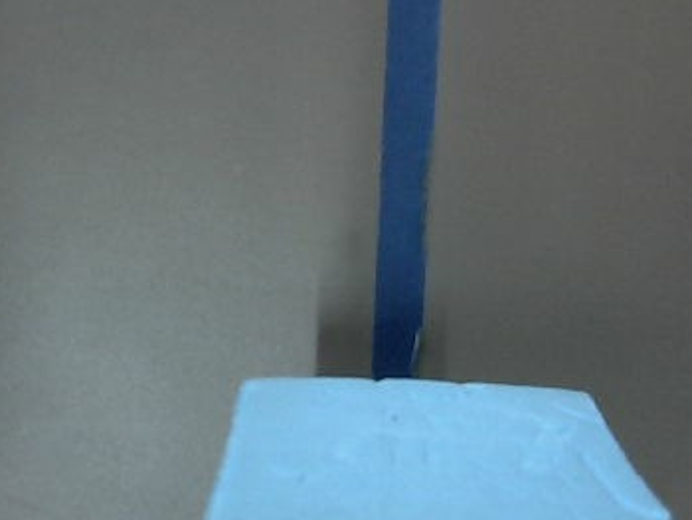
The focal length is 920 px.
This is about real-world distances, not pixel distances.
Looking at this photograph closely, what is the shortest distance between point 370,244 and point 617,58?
59mm

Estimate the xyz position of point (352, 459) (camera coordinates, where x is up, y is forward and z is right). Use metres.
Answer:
(-0.028, 0.127, 0.001)

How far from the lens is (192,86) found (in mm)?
183

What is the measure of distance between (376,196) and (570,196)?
1.50 inches

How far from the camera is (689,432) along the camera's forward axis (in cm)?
18.7

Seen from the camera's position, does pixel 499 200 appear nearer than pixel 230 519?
No

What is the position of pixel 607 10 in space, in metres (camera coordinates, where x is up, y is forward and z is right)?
(0.047, 0.176, 0.049)

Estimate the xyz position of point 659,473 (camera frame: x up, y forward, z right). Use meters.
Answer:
(-0.044, 0.189, 0.065)

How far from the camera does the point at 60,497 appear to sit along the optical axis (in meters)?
0.199

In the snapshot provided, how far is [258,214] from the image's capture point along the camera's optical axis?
7.34 inches

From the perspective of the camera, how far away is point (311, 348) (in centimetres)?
19.0

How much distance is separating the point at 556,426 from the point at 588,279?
4.9cm

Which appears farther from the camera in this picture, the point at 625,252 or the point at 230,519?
the point at 625,252

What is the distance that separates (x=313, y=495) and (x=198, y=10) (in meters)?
0.105

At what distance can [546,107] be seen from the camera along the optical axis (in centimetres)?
18.0

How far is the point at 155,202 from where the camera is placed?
0.187 metres

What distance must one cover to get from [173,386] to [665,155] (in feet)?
0.360

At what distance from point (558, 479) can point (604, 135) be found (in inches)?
3.15

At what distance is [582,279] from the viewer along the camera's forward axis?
184 millimetres

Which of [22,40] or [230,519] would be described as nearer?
[230,519]

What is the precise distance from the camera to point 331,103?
0.597ft
